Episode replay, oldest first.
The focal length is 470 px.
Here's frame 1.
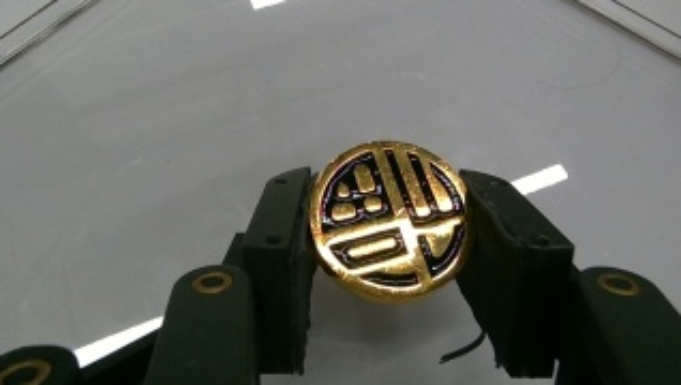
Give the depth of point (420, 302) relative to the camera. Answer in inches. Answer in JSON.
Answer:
{"estimate_in": 4.8}
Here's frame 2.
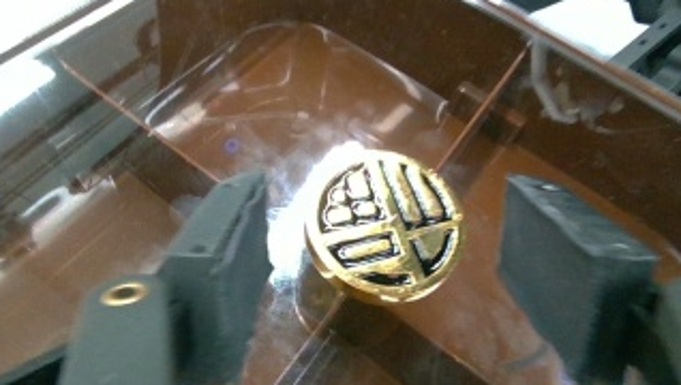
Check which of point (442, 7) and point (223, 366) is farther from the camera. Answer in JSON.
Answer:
{"estimate": "point (442, 7)"}
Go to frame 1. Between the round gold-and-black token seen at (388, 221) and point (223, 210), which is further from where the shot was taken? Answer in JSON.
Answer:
{"estimate": "point (223, 210)"}
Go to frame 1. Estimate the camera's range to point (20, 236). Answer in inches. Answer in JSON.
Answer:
{"estimate_in": 4.8}
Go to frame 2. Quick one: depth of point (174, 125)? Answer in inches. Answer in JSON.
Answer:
{"estimate_in": 8.0}
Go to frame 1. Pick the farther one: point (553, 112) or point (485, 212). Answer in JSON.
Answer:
{"estimate": "point (553, 112)"}
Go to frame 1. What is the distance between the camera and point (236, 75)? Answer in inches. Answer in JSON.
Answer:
{"estimate_in": 5.7}
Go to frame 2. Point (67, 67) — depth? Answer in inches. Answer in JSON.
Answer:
{"estimate_in": 6.3}
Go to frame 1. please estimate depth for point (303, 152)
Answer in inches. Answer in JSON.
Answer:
{"estimate_in": 5.4}
